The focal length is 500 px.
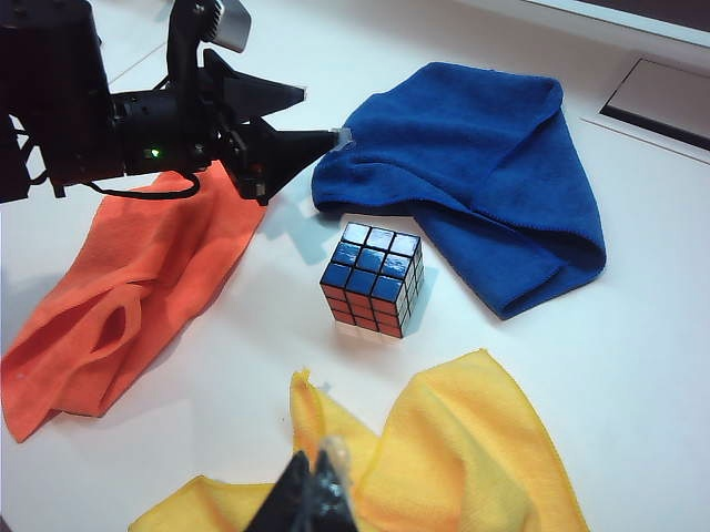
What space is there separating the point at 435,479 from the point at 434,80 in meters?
0.393

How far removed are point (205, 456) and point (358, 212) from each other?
0.770 ft

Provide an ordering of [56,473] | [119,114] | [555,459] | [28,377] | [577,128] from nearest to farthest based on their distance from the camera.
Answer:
[555,459]
[119,114]
[56,473]
[28,377]
[577,128]

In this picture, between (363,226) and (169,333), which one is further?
(169,333)

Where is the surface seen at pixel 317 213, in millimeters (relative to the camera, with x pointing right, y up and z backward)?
(-40, 47, -465)

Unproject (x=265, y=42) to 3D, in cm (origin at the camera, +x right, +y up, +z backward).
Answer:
(-11.9, 27.6, -63.0)

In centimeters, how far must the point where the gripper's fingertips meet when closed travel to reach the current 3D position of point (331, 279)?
26.0

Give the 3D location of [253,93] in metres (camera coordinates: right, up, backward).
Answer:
(-0.087, 0.139, -0.410)

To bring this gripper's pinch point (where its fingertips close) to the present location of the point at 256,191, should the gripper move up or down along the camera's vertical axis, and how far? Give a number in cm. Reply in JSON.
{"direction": "up", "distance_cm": 8.9}

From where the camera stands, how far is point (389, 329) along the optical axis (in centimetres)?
37.9

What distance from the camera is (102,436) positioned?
37.8 cm

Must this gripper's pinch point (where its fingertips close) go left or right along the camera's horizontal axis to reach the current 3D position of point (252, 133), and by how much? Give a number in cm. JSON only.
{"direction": "left", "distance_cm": 6.5}

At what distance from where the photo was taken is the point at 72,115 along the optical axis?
30.4 centimetres

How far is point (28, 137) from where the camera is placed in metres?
0.307

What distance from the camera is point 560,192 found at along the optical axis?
1.376 feet

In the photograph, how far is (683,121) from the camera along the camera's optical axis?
0.460 metres

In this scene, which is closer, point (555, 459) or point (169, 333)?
point (555, 459)

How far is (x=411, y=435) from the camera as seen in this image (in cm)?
32.6

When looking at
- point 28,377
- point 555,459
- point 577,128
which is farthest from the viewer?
point 577,128

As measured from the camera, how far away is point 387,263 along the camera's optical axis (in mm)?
355

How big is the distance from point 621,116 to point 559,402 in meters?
0.288

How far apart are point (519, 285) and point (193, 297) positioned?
0.849 ft

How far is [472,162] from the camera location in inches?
18.31

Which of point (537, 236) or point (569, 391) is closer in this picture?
point (569, 391)

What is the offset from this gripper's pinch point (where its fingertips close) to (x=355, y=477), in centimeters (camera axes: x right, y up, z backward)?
(0.5, -9.5, -21.8)

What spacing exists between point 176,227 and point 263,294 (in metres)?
0.097

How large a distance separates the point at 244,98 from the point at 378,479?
30.3 centimetres
